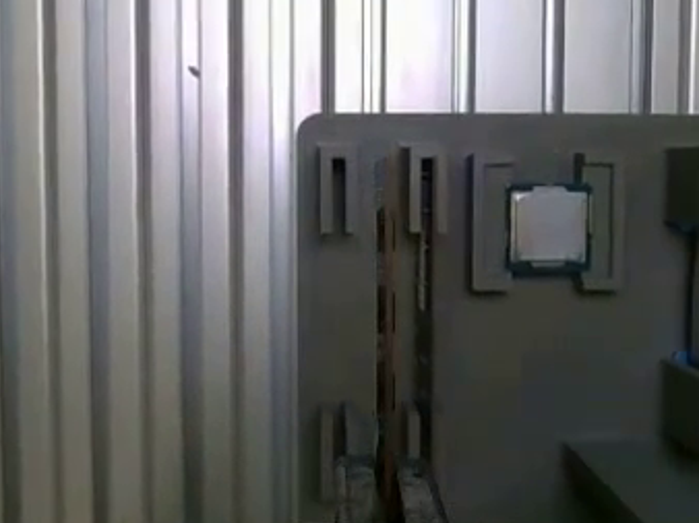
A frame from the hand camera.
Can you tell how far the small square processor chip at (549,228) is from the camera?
About 0.343m from the camera.
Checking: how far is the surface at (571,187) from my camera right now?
Its depth is about 0.342m.
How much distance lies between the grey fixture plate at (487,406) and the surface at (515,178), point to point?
0.100m or so.
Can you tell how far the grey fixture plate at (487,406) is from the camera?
0.361m or so.
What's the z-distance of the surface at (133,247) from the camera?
The depth is 0.351m.
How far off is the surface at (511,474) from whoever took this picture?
The camera is 0.365m from the surface at (511,474).
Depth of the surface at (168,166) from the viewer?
About 0.349m from the camera.
